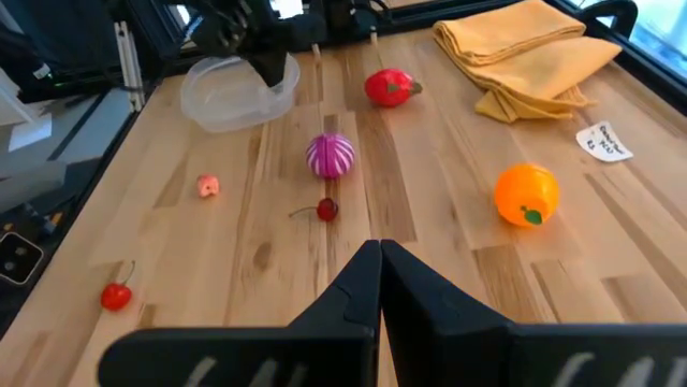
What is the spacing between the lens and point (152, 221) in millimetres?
398

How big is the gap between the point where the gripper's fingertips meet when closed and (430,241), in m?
0.231

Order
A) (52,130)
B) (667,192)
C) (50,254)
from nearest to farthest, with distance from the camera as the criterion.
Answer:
(667,192)
(50,254)
(52,130)

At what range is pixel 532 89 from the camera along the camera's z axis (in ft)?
1.426

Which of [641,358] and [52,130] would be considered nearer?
[641,358]

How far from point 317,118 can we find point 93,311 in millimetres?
337

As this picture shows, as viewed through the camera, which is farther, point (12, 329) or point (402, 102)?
point (402, 102)

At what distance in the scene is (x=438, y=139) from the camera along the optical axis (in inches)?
16.86

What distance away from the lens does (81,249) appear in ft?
1.265

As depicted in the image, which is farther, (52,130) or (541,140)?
(52,130)

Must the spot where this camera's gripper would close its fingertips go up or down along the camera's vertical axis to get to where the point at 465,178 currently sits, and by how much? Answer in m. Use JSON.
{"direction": "up", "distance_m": 0.035}

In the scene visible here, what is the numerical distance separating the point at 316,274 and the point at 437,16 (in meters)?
0.545

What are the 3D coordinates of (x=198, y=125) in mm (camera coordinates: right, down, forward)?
(-229, -105, 527)

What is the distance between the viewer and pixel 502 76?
0.469 m

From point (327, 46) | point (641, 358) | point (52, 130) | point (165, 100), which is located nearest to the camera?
point (641, 358)

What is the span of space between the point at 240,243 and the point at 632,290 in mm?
346

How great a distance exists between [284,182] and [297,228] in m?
0.075

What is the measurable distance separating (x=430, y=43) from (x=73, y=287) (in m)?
0.604

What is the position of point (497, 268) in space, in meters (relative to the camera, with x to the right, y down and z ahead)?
(0.127, 0.063, 0.301)

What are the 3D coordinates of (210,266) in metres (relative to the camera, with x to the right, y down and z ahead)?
(-0.138, 0.071, 0.346)

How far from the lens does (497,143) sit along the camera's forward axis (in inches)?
16.07

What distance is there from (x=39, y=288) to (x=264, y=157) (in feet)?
0.893

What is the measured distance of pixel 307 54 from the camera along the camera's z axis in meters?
0.638

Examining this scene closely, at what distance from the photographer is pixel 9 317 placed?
13.24 inches

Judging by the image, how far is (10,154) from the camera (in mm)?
2135

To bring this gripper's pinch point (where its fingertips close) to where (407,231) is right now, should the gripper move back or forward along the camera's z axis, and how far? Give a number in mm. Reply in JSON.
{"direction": "forward", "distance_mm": 232}

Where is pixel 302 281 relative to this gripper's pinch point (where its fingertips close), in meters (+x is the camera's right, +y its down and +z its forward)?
(-0.054, 0.060, 0.211)
